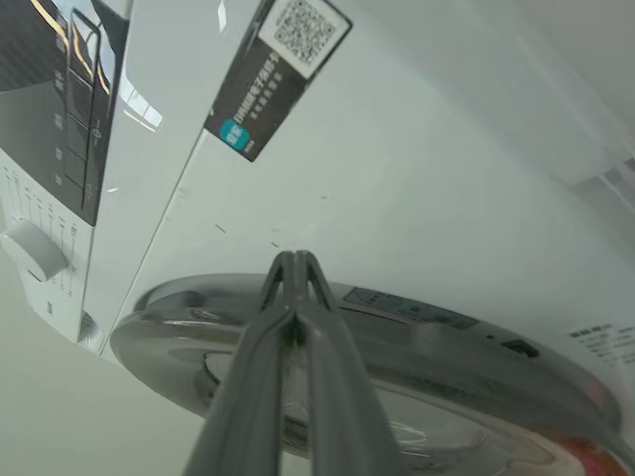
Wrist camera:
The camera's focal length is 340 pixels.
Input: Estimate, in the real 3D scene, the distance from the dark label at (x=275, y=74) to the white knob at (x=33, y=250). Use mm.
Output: 282 mm.
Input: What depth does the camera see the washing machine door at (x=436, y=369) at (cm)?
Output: 17.8 cm.
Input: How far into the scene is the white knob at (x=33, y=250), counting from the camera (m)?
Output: 0.295 m.
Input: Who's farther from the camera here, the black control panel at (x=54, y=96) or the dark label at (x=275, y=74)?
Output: The black control panel.
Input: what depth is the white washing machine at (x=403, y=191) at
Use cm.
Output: 15.2 cm.
